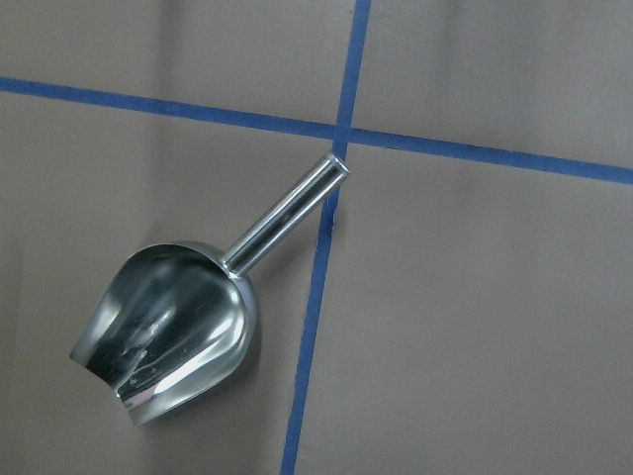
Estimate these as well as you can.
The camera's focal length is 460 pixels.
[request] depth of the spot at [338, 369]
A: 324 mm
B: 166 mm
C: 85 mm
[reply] A
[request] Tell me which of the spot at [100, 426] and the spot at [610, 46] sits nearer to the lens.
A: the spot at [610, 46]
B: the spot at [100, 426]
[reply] A
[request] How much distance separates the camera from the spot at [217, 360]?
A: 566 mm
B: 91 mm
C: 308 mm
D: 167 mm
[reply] C
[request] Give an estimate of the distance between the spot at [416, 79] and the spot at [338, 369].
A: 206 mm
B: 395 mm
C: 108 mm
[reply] A
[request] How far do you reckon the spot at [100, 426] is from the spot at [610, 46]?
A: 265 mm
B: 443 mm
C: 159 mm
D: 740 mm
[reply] B
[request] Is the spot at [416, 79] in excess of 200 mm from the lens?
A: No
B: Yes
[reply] B
